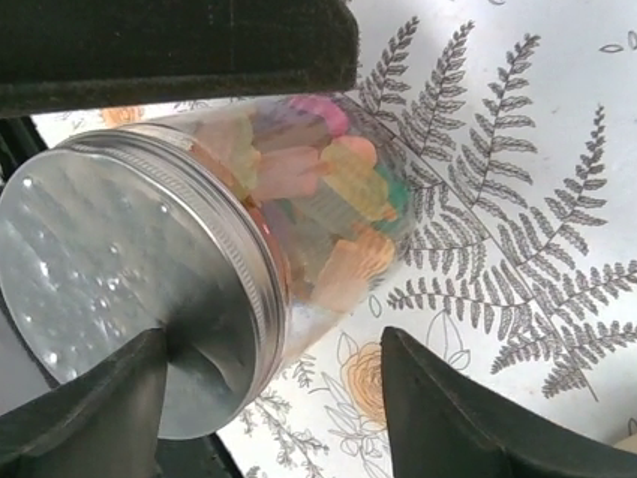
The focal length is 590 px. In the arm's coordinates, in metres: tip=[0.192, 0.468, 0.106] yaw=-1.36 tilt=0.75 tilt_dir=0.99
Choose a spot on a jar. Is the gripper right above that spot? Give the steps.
Jar: at (234, 227)
Spot straight below the gripper: (273, 343)
Error right in the image ≈ -0.007 m
Error up in the image ≈ 0.031 m
Image right, in the arm's axes = (cos(yaw), sin(yaw)) = (cos(-1.36), sin(-1.36)) = (0.209, -0.978)
Image up, in the arm's axes = (-sin(yaw), cos(yaw)) = (0.978, 0.209)
Move = error right * image right + error up * image up = -0.007 * (0.209, -0.978) + 0.031 * (0.978, 0.209) = (0.029, 0.013) m
Goal = tip + move = (0.192, 0.468) + (0.029, 0.013) = (0.221, 0.481) m
Distance to move = sqrt(0.029^2 + 0.013^2) = 0.032 m
Lined up (within 0.02 m)? 0.032 >= 0.02, so no
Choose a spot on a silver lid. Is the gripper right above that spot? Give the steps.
Silver lid: at (123, 239)
Spot straight below the gripper: (273, 343)
Error right in the image ≈ -0.031 m
Error up in the image ≈ 0.027 m
Image right, in the arm's axes = (cos(yaw), sin(yaw)) = (cos(-1.36), sin(-1.36)) = (0.209, -0.978)
Image up, in the arm's axes = (-sin(yaw), cos(yaw)) = (0.978, 0.209)
Move = error right * image right + error up * image up = -0.031 * (0.209, -0.978) + 0.027 * (0.978, 0.209) = (0.020, 0.036) m
Goal = tip + move = (0.192, 0.468) + (0.020, 0.036) = (0.212, 0.504) m
Distance to move = sqrt(0.020^2 + 0.036^2) = 0.041 m
Lined up (within 0.02 m)? 0.041 >= 0.02, so no
